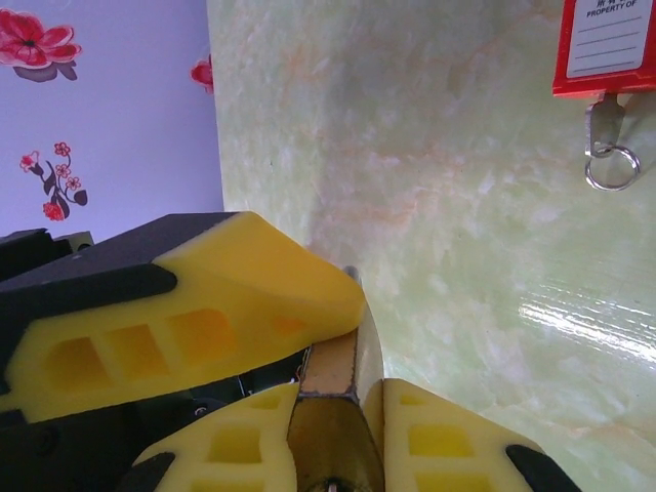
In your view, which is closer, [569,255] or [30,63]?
[569,255]

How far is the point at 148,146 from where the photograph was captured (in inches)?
25.43

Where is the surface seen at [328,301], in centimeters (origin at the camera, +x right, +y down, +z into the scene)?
(0.0, 1.0, 7.6)

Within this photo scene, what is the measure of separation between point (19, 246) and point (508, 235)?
219 mm

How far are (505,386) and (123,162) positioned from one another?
0.625 meters

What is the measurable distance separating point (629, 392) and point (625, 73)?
14.2cm

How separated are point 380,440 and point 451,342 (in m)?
0.220

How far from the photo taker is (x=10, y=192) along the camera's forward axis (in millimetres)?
562

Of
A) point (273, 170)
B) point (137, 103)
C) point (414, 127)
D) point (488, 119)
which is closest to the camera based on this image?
point (488, 119)

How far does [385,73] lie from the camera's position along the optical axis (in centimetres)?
28.6

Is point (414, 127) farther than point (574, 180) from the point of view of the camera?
Yes

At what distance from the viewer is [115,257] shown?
0.074 meters

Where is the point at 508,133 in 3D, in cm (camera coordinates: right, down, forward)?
(9.7, -6.1, 21.5)

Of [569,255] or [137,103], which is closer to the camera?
[569,255]

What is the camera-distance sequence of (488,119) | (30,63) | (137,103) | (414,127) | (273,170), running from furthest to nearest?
(137,103) > (30,63) > (273,170) > (414,127) > (488,119)

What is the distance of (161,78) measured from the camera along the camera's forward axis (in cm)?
63.5

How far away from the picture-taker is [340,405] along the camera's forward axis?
6.4cm

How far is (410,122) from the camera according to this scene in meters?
0.274

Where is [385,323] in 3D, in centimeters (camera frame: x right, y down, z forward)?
(4.6, 6.4, 33.3)

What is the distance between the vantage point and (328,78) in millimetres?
345

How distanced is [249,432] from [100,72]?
2.239 feet

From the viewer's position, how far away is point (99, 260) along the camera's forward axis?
74 mm

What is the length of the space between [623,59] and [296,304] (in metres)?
0.163
